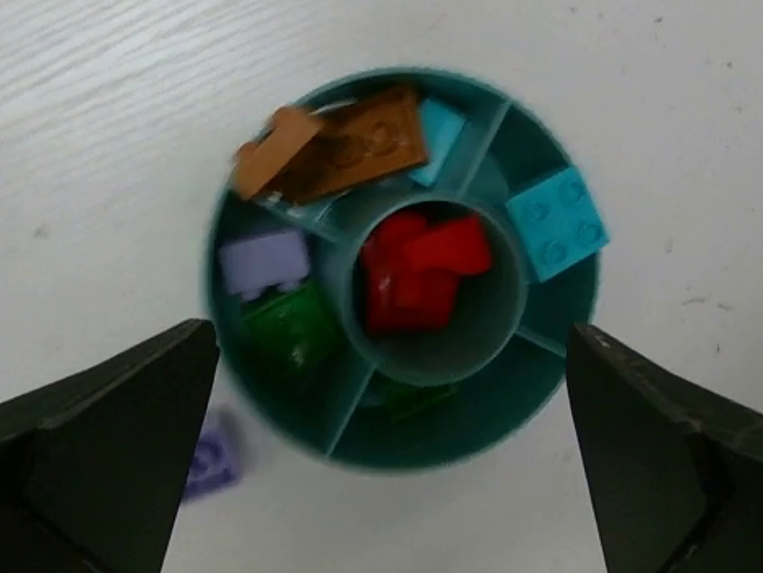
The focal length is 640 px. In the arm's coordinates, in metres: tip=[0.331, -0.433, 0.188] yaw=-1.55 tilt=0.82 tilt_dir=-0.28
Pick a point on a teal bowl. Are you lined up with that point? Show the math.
Teal bowl: at (455, 443)
Spot straight below the gripper: (342, 300)
Gap right in the picture ≈ 0.052 m
Gap up in the picture ≈ -0.066 m
Picture right, in the arm's axes = (cos(yaw), sin(yaw)) = (cos(-1.55), sin(-1.55)) = (0.021, -1.000)
Picture up, in the arm's axes = (-sin(yaw), cos(yaw)) = (1.000, 0.021)
Move = gap right × picture right + gap up × picture up = 0.052 × (0.021, -1.000) + (-0.066) × (1.000, 0.021) = (-0.065, -0.053) m
Target = tip + move = (0.331, -0.433) + (-0.065, -0.053) = (0.266, -0.486) m
Distance to move = √((-0.065)² + (-0.053)²) = 0.084 m
Lined up (within 0.02 m)? 0.084 ≥ 0.02, so no
